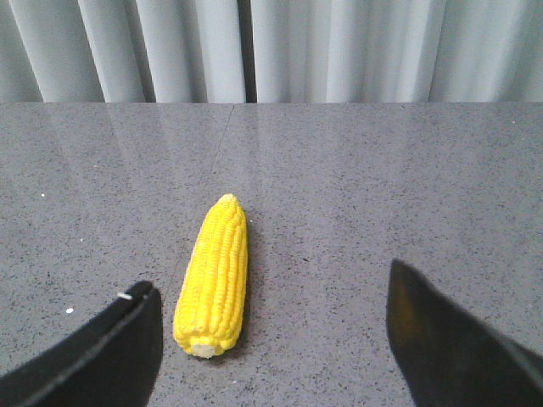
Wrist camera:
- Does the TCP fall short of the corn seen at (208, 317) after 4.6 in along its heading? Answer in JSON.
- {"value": true}
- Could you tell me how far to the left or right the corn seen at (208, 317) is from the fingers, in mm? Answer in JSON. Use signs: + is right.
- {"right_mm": -47}
